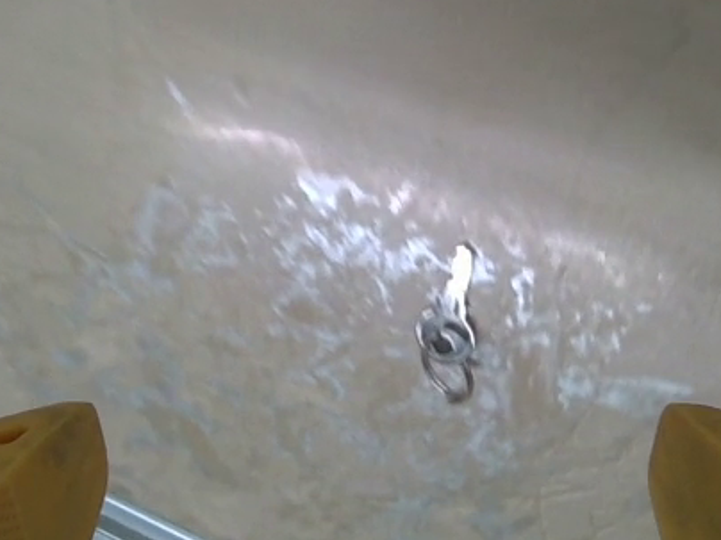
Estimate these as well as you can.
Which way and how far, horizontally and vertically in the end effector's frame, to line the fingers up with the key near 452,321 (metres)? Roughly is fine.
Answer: right: 0.02 meters, then down: 0.03 meters
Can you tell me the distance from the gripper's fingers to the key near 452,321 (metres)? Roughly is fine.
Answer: approx 0.07 meters
